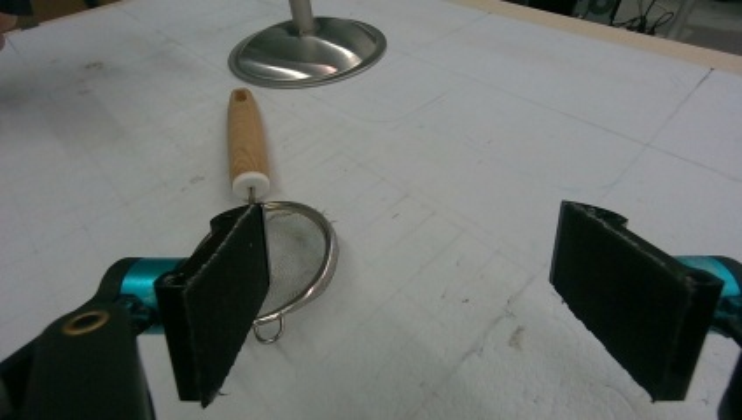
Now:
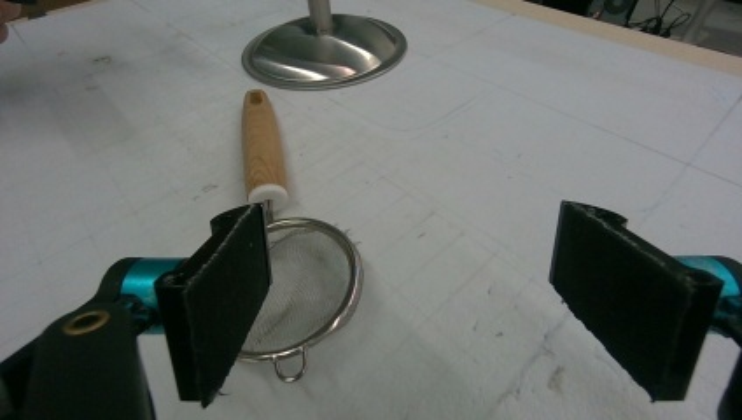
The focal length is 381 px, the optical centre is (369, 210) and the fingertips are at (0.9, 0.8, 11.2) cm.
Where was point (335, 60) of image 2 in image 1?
[317, 59]
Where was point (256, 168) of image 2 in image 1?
[239, 158]
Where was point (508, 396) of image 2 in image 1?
[472, 354]
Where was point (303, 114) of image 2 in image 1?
[286, 110]
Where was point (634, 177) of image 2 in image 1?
[596, 158]
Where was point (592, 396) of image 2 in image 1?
[548, 351]
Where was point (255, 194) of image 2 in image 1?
[239, 181]
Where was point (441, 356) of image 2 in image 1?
[411, 321]
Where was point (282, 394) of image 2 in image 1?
[263, 359]
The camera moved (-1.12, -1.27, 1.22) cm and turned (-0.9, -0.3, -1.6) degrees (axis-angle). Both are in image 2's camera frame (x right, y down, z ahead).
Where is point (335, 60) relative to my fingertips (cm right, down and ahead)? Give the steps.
In image 1: (317, 59)
Lens distortion: small
With the camera's turn undone = (317, 59) rotated by (0.9, 0.3, 1.6) degrees = (323, 51)
Disparity in x = 323 - 335 = -12 px
Pixels from centre = 323 - 369 = -46 px
Depth = (focal length · move right - pixels from centre · move ahead) / disparity = (381 · (-1.12) - (-46) · 1.22) / (-12) = (-426.72 - (-56.12)) / (-12) = -370.6 / (-12) = 30.9 cm
Right of the camera = (x - centre x) · depth / focal length = (335 - 369) · 30.9 / 381 = -2.8 cm
Down from the camera = (y - centre y) · depth / focal length = (60 - 210) · 30.9 / 381 = -12.2 cm
Offset = (right, down, depth) - fingertips = (-2.8, -12.2, 30.9) - (0.9, 0.8, 11.2) = (-3.7, -13.0, 19.7) cm
Would the fingertips close on that exact spot? no
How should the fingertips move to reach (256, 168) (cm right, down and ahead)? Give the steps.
In image 1: (239, 158)
Lens distortion: small
With the camera's turn undone = (239, 158) rotated by (0.9, 0.3, 1.6) degrees = (243, 148)
Disparity in y = 148 - 168 = -20 px
Pixels from centre = 148 - 210 = -62 px
Depth = (focal length · move down - pixels from centre · move ahead) / disparity = (381 · (-1.27) - (-62) · 1.22) / (-20) = (-483.87 - (-75.64)) / (-20) = -408.23 / (-20) = 20.4 cm
Right of the camera = (x - centre x) · depth / focal length = (256 - 369) · 20.4 / 381 = -6.1 cm
Down from the camera = (y - centre y) · depth / focal length = (168 - 210) · 20.4 / 381 = -2.2 cm
Offset = (right, down, depth) - fingertips = (-6.1, -2.2, 20.4) - (0.9, 0.8, 11.2) = (-7.0, -3.0, 9.2) cm
Would the fingertips close on that exact spot? no
